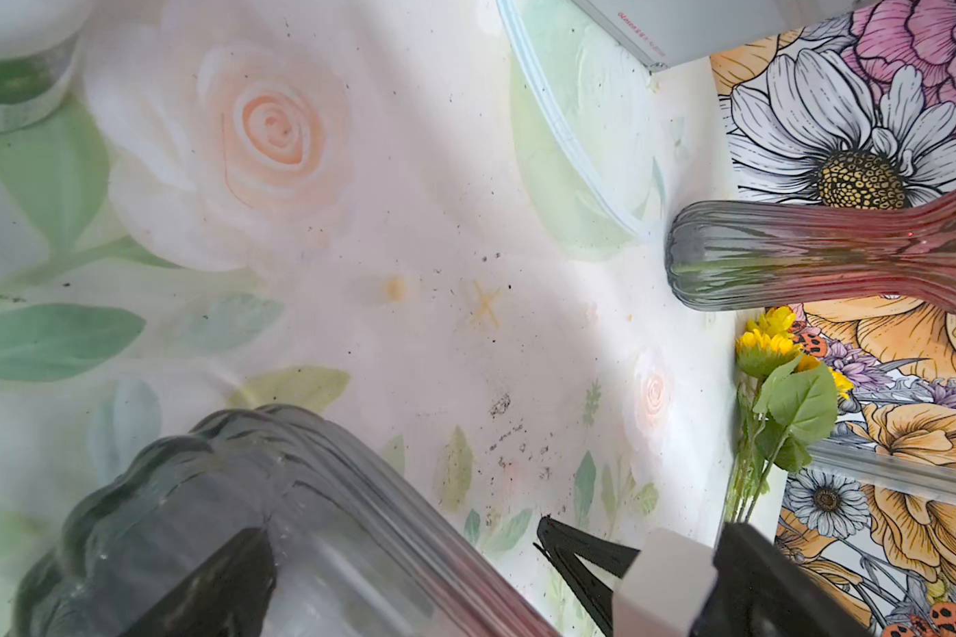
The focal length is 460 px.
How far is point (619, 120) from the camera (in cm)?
37.4
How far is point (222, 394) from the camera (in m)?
0.171
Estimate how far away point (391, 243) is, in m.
0.222
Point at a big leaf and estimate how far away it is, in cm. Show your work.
Pixel: (36, 344)
Edges: (46, 304), (46, 381)
Apparent span = 381 − 304 = 77 px
True span ≈ 2.2 cm
Distance from the camera = focal length × true span ÷ apparent span = 460 × 2.2 ÷ 77 = 13.1 cm
